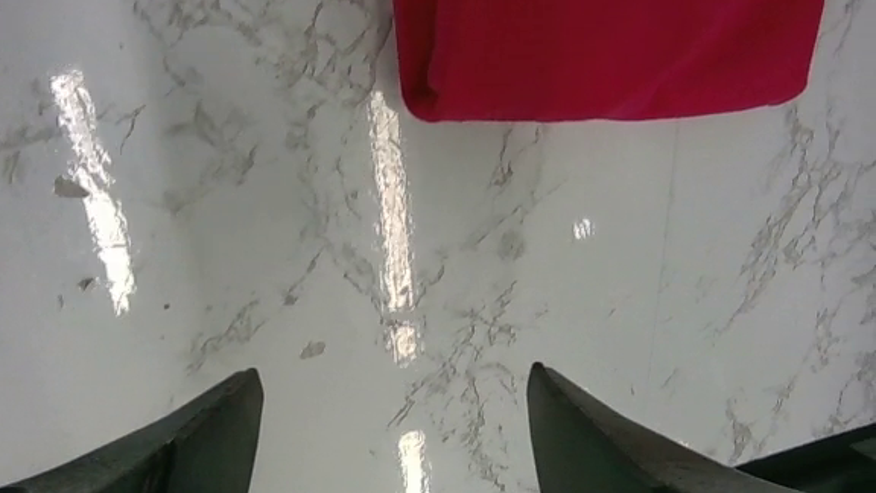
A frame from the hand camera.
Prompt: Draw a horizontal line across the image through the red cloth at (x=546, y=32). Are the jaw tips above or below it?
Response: below

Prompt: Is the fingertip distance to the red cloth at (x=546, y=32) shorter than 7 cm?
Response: no

